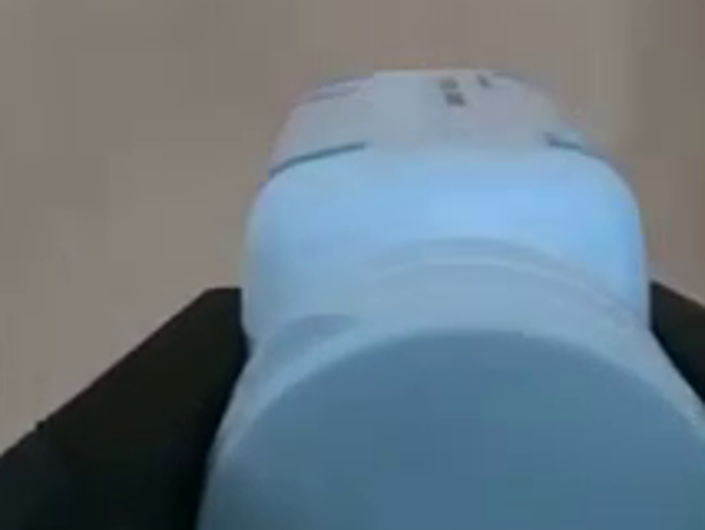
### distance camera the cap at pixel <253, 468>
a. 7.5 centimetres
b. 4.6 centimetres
a

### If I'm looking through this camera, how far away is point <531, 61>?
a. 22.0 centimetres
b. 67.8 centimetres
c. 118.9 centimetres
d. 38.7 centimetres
a

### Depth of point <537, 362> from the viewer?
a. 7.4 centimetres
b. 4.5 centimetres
a

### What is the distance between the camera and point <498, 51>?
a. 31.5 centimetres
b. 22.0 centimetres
b

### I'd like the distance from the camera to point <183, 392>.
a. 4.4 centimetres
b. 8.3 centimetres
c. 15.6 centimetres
b

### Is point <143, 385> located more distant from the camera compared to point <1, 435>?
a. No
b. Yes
a

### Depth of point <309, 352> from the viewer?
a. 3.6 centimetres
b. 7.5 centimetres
b

